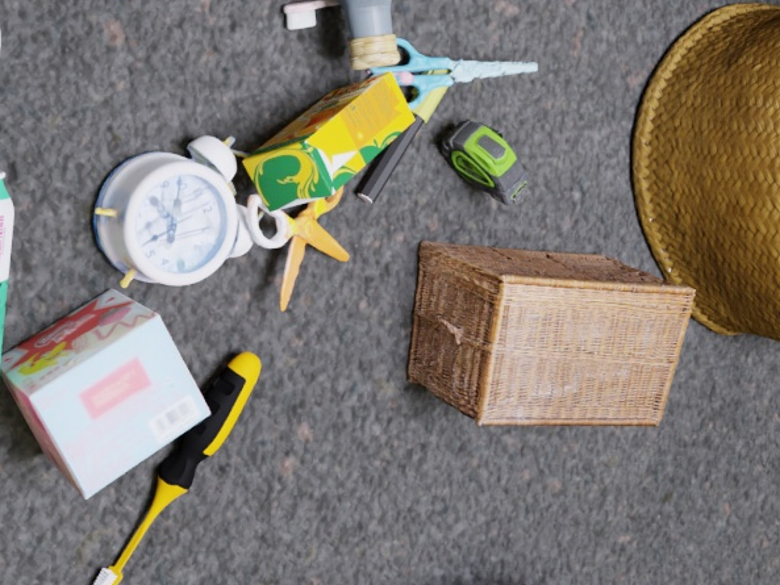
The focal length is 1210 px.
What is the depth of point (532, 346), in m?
0.872
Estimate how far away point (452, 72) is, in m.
0.901
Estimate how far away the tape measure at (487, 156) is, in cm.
91.8
